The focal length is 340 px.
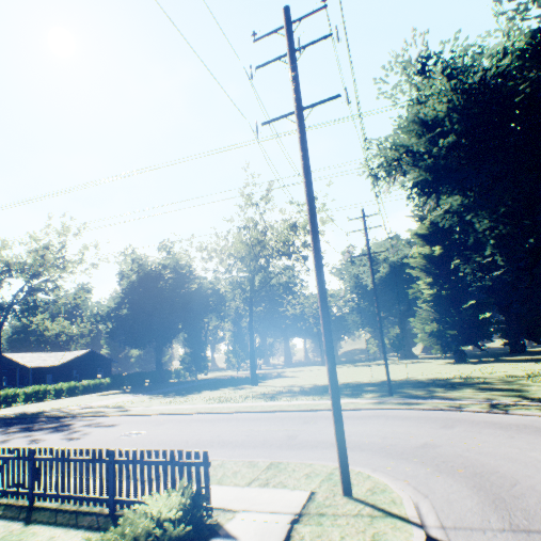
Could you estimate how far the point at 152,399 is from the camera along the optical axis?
30.4 meters

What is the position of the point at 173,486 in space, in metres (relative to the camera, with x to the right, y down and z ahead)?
(-2.00, 4.43, 6.51)

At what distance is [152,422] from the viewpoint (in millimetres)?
17963

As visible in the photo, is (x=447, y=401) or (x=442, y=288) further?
(x=442, y=288)

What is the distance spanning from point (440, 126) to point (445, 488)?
117ft

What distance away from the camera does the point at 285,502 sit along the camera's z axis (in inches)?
260

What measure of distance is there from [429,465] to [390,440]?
2.67m

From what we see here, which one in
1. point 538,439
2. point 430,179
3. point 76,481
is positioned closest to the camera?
point 76,481

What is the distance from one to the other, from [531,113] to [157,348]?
196ft

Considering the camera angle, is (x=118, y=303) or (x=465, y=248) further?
(x=118, y=303)

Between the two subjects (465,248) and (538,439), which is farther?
(465,248)

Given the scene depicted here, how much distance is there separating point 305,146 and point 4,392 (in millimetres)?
44005

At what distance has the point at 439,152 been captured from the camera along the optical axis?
34948 millimetres

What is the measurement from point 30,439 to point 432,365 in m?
46.1

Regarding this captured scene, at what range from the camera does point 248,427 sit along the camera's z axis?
578 inches

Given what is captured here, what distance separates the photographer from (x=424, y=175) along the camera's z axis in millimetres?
31782

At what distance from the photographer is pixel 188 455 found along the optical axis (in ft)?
21.5

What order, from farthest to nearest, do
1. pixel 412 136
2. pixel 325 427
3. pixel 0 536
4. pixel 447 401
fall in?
pixel 412 136 → pixel 447 401 → pixel 325 427 → pixel 0 536

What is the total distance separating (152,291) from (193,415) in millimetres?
41576

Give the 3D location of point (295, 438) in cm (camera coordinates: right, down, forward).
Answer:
(87, 621, 1220)

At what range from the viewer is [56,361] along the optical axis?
159ft

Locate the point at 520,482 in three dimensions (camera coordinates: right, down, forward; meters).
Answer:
(5.14, 4.43, 7.13)

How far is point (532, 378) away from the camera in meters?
24.6
